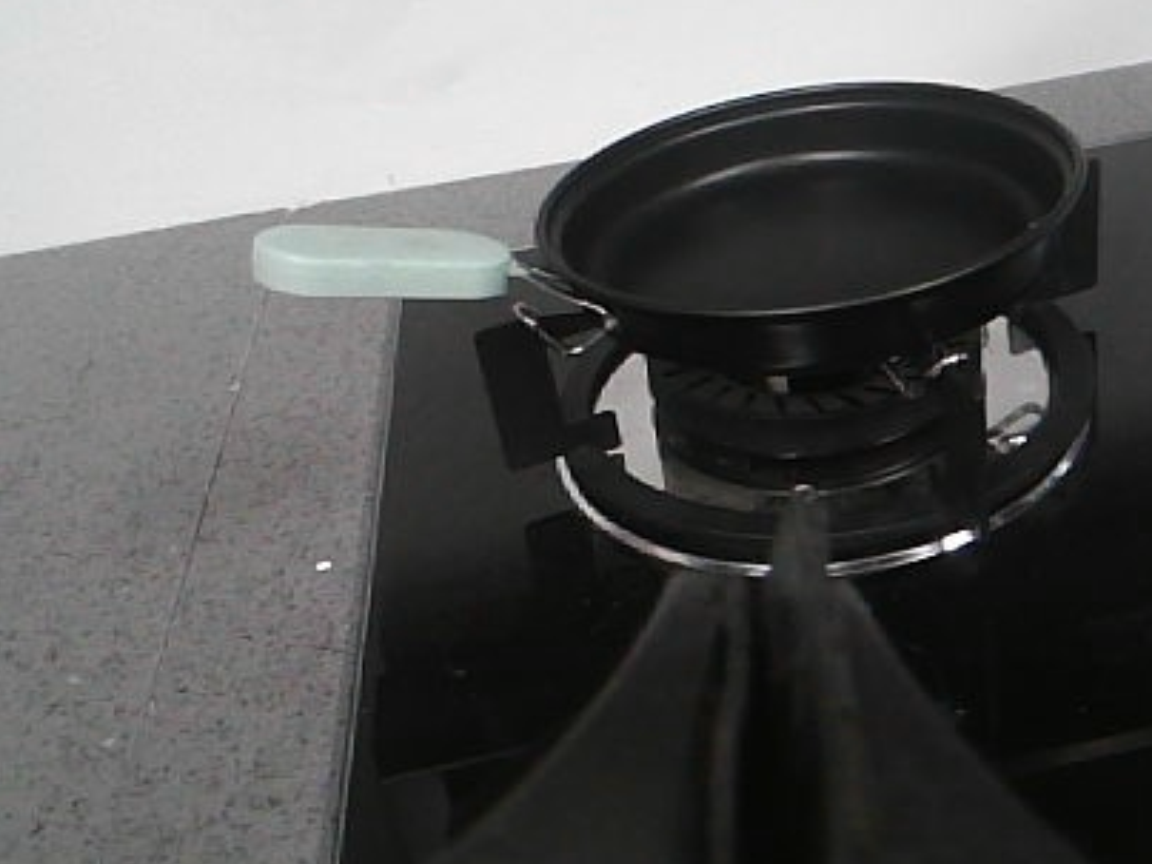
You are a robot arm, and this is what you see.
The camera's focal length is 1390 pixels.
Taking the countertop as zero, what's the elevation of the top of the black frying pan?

~5 in.

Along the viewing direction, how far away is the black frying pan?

~18 in.

